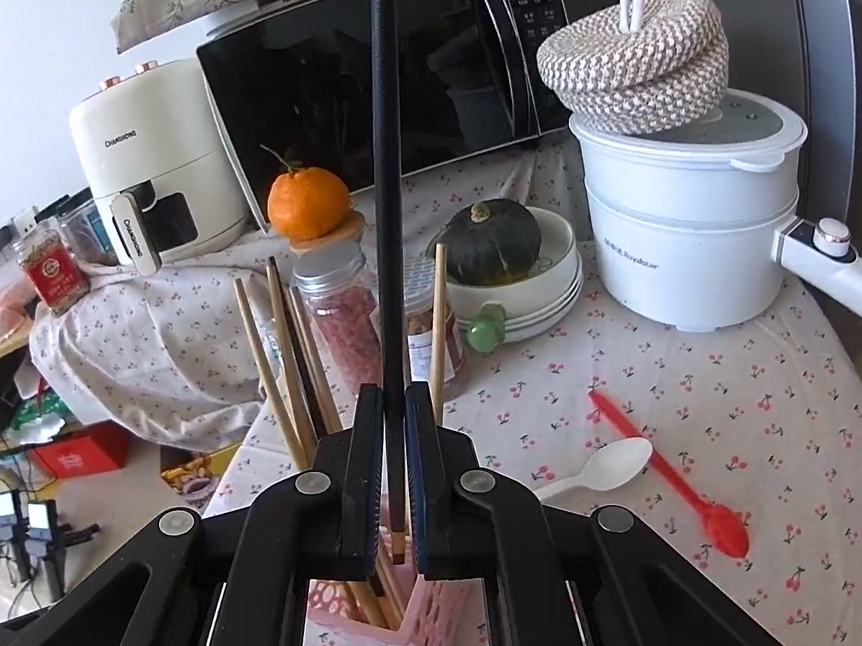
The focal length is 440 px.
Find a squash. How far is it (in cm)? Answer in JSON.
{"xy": [307, 203], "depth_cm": 42.0}
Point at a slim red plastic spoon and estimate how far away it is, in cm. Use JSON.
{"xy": [723, 525], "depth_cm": 19.7}
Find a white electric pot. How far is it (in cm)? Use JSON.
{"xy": [699, 233], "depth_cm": 28.8}
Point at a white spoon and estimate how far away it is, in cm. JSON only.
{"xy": [615, 463], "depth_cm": 27.1}
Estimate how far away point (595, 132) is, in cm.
33.3
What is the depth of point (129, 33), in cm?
35.1
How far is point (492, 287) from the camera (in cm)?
37.7
